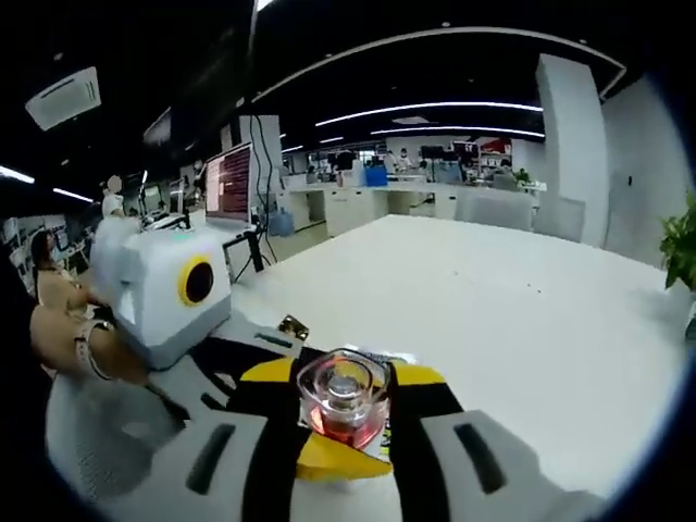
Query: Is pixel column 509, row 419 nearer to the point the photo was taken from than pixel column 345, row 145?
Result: yep
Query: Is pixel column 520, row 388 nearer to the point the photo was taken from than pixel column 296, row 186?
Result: yep
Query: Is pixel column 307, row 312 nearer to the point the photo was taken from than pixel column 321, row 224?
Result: yep
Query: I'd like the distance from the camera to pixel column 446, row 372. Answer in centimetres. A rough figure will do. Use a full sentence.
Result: The distance from the camera to pixel column 446, row 372 is 26 cm.
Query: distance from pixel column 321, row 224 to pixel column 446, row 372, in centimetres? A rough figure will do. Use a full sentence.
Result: Pixel column 321, row 224 and pixel column 446, row 372 sit about 394 cm from each other.
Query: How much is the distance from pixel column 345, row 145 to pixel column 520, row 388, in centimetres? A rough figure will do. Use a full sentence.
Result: In the real scene, pixel column 345, row 145 and pixel column 520, row 388 are separated by 578 cm, point to point.
